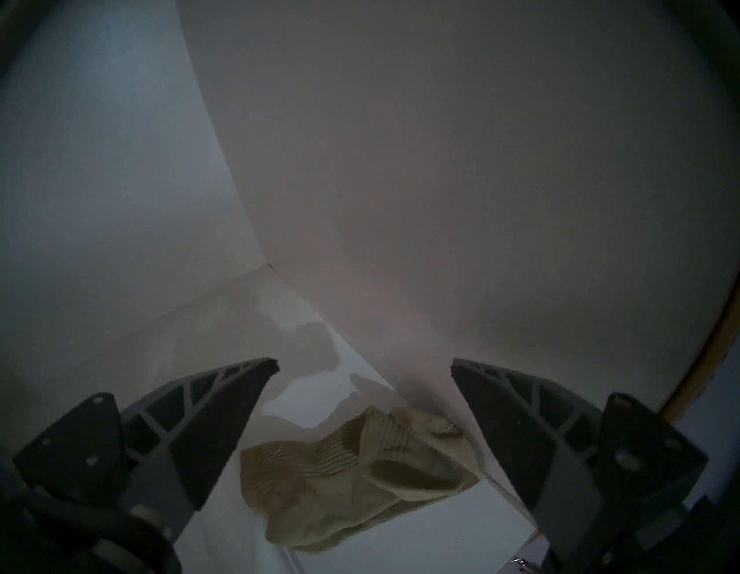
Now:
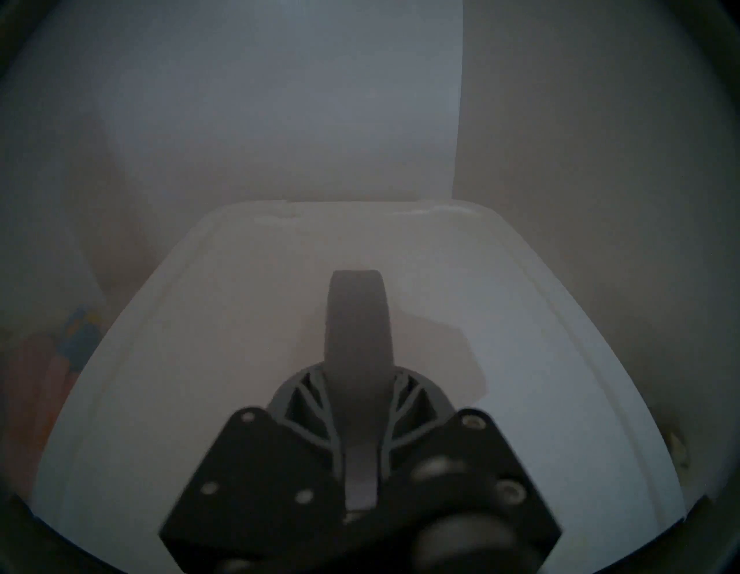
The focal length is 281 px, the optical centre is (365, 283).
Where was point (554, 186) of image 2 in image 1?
[282, 221]
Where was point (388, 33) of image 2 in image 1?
[136, 132]
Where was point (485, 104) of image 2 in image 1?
[234, 163]
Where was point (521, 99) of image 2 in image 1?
[241, 154]
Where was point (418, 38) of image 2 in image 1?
[163, 125]
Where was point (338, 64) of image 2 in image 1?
[102, 172]
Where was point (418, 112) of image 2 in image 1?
[189, 186]
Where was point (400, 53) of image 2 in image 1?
[152, 144]
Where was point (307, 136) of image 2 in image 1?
[97, 240]
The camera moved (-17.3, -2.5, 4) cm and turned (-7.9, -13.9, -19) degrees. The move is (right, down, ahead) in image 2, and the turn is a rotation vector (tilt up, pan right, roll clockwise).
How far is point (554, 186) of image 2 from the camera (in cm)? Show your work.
Match in image 1: (282, 221)
Lens distortion: too large to triangulate
Estimated depth: about 25.9 cm
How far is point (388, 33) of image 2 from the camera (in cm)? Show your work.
Match in image 1: (136, 132)
Lens distortion: too large to triangulate
Estimated depth: about 30.9 cm
